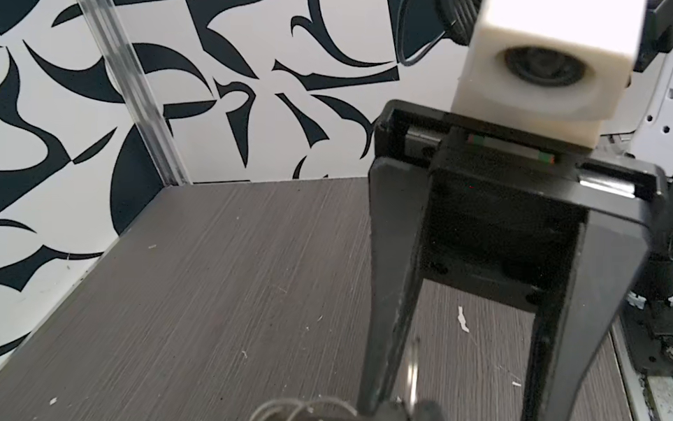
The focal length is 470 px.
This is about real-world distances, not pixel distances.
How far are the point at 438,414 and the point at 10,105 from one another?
783 millimetres

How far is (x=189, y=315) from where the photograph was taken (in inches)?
25.22

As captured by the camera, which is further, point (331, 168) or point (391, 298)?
point (331, 168)

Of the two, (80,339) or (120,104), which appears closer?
(80,339)

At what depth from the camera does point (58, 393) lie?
23.46 inches

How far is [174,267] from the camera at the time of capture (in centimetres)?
72.7

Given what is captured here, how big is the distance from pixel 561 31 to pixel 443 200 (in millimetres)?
87

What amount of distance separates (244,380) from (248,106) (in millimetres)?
471

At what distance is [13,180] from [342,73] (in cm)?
48.0

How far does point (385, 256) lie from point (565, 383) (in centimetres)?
6.0

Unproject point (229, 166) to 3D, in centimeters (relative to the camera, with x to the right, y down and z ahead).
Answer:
(-19.9, -8.4, 95.0)

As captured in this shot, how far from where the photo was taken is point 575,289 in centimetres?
13.1

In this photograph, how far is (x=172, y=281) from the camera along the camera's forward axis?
0.704 meters

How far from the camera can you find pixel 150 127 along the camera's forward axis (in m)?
0.913

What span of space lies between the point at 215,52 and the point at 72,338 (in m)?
0.443

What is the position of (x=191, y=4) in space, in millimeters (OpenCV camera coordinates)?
(-229, -313, 773)

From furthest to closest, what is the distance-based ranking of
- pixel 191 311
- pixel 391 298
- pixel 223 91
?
pixel 223 91, pixel 191 311, pixel 391 298

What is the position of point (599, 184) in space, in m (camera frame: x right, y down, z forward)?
(0.091, -0.008, 0.150)

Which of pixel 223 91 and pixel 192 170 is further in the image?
pixel 192 170

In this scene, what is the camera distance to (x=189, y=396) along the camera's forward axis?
0.540 meters

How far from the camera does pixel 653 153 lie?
0.383 metres

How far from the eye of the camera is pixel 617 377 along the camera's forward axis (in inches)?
16.58

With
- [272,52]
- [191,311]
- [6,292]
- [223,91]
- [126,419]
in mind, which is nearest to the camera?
[126,419]
